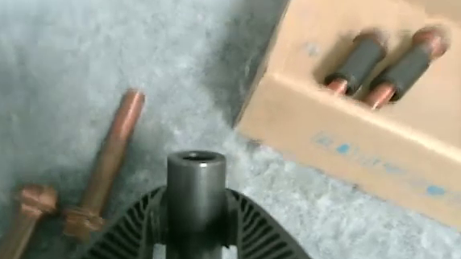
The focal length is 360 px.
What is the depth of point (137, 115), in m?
0.17
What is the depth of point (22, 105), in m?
0.17
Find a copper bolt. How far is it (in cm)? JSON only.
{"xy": [85, 220], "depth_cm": 14.2}
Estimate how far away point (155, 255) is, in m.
0.15
